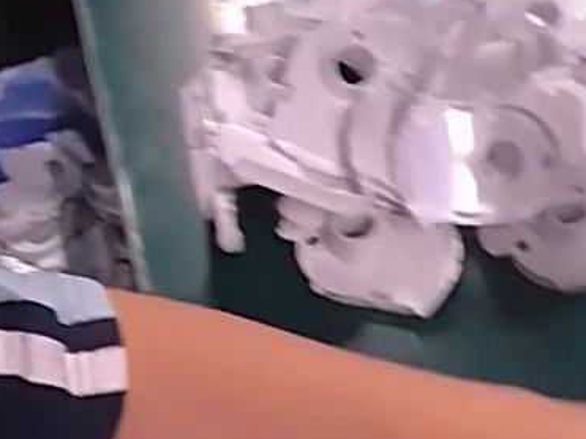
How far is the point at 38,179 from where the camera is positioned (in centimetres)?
88.0

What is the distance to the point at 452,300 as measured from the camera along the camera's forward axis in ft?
1.55

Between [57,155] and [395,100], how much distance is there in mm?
472

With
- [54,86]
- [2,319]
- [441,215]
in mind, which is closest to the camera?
[2,319]

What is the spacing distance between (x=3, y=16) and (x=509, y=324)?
1488mm

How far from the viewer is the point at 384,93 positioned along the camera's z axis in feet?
1.60

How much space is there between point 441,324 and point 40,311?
0.698ft

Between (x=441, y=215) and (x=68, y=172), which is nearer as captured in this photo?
(x=441, y=215)

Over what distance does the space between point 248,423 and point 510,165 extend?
0.21 meters

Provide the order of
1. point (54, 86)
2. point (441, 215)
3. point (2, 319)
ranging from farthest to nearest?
point (54, 86) → point (441, 215) → point (2, 319)

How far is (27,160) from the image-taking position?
2.841 ft

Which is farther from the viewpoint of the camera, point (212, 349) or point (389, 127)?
point (389, 127)

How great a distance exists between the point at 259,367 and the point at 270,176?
0.365 feet

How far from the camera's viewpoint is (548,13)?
0.55m

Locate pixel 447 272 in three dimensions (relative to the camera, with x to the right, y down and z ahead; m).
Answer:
(0.083, 0.028, 0.470)

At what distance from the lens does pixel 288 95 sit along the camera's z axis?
1.596 ft

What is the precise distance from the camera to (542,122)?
46.6 cm

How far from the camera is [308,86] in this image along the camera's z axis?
1.628 feet

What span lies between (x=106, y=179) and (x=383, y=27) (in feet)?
1.40

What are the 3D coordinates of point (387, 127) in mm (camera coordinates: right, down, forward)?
(53, -52, 495)

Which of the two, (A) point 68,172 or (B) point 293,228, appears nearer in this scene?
(B) point 293,228

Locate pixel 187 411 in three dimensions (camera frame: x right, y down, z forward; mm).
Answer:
(-43, 79, 368)

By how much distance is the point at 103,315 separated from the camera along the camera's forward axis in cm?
37.1
